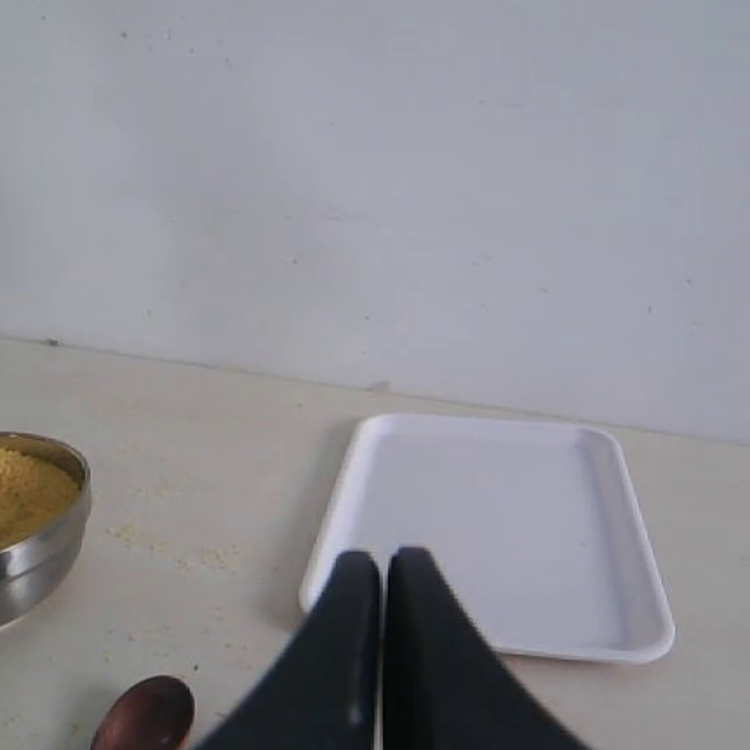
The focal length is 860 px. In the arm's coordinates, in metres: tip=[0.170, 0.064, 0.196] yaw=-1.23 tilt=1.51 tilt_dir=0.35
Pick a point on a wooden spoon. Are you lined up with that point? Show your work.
Wooden spoon: at (143, 729)
Going straight down, the gripper lands: below the image
Error right in the image ~ -0.106 m
Error up in the image ~ 0.186 m
Image right, in the arm's axes = (cos(yaw), sin(yaw)) = (cos(-1.23), sin(-1.23)) = (0.334, -0.942)
Image up, in the arm's axes = (-sin(yaw), cos(yaw)) = (0.942, 0.334)
Move = error right * image right + error up * image up = -0.106 * (0.334, -0.942) + 0.186 * (0.942, 0.334) = (0.140, 0.162) m
New position = tip + move = (0.170, 0.064) + (0.140, 0.162) = (0.310, 0.226) m
Length of the move = sqrt(0.140**2 + 0.162**2) = 0.214 m
Lined up (within 0.02 m)? 0.214 >= 0.02, so no
